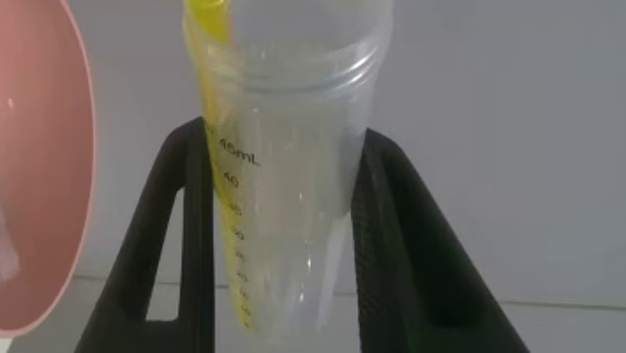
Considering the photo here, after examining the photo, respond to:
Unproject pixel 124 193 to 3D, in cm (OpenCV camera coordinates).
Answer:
(-12.9, 1.2, 37.8)

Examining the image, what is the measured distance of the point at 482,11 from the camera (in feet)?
1.033

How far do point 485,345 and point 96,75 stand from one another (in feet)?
0.989

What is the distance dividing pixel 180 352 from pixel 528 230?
0.372 meters

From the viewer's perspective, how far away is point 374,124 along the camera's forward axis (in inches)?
13.92

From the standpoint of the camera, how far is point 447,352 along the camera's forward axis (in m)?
0.077

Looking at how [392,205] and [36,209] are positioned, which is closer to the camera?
[392,205]

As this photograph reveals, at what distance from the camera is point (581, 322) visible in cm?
46.1

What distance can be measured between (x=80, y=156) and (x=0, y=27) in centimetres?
7.7

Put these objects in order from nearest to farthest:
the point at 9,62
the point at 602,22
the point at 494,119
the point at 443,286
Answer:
the point at 443,286 < the point at 9,62 < the point at 602,22 < the point at 494,119

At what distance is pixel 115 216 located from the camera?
39.1 centimetres

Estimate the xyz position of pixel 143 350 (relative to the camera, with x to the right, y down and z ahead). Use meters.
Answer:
(-0.022, 0.023, 0.073)

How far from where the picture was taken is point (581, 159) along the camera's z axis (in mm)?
376

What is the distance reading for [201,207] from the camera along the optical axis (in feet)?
0.334

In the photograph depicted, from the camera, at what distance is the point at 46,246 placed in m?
0.268

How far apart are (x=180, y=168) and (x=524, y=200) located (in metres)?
0.326

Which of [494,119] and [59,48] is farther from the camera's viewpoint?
[494,119]

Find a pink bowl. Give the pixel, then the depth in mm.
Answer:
(34, 214), 273 mm
